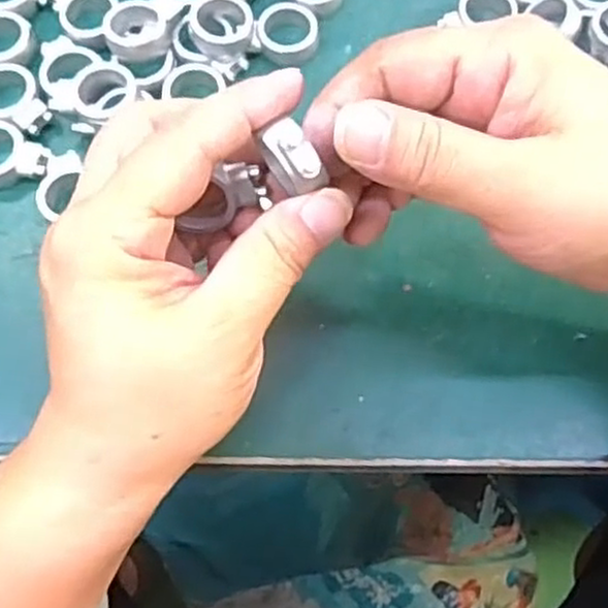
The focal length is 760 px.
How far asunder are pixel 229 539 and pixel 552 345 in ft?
1.154

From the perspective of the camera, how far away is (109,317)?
204 mm

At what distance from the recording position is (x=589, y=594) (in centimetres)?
41.8

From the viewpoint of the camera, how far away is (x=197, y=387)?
0.207 meters

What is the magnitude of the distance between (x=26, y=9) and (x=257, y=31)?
0.100 metres

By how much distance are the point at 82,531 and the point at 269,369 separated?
0.298 feet

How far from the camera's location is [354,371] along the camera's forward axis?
0.279 meters

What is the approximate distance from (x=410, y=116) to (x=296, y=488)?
0.341 m

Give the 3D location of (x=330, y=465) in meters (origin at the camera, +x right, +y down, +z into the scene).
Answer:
(0.010, 0.058, 0.268)

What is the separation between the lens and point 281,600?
75.3 centimetres

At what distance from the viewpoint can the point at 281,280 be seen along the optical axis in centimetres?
21.7

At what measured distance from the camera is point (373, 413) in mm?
272

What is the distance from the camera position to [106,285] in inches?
8.07

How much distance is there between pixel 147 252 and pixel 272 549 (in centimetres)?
40.5

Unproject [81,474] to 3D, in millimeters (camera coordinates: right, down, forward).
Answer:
(-59, 46, 210)

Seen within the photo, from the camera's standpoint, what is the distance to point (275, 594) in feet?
2.459

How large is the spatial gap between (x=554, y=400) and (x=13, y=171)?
0.225 meters

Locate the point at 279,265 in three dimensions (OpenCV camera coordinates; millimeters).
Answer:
(-6, -10, 216)
